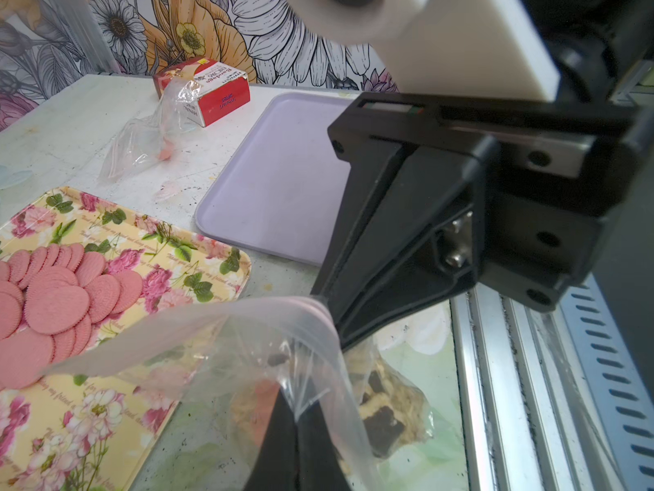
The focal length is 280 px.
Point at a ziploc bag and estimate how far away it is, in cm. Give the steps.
Location: (145, 142)
Edge pixels: (103, 182), (199, 92)
Size in pixels = √((199 - 103)² + (182 - 92)²) = 132 px
Physical size ≈ 18.5 cm
Distance = focal length × physical size / size in pixels = 280 × 18.5 / 132 = 39.2 cm
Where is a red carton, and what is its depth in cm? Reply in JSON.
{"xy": [224, 94], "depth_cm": 45.0}
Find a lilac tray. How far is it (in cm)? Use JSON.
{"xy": [270, 203], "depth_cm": 33.4}
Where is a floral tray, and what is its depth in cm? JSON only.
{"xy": [68, 433], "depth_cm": 20.3}
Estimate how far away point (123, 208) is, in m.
0.323
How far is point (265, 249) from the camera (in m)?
0.286
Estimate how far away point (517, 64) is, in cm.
8.1
